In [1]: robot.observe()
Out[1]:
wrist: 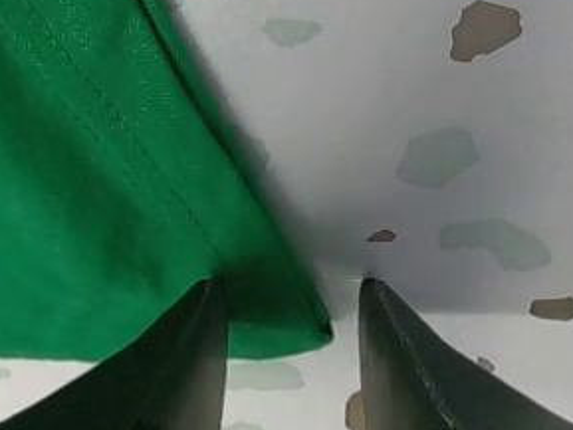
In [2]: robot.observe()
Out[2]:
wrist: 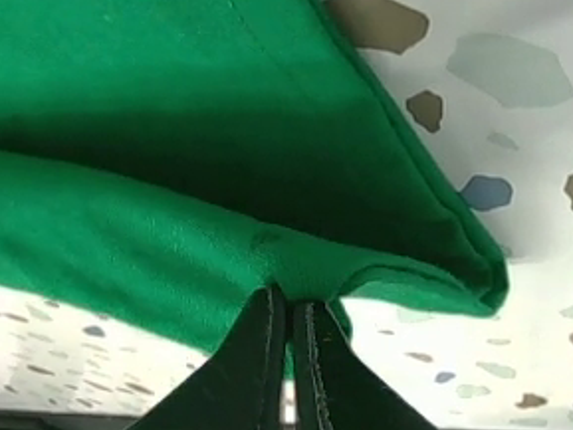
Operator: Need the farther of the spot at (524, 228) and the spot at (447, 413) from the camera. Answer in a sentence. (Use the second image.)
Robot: Seen from the camera, of the spot at (524, 228) and the spot at (447, 413) the further one is the spot at (447, 413).
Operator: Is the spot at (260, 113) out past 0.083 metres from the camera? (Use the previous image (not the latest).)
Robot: yes
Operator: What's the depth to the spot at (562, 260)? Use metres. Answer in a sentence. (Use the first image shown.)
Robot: The depth of the spot at (562, 260) is 0.135 metres.
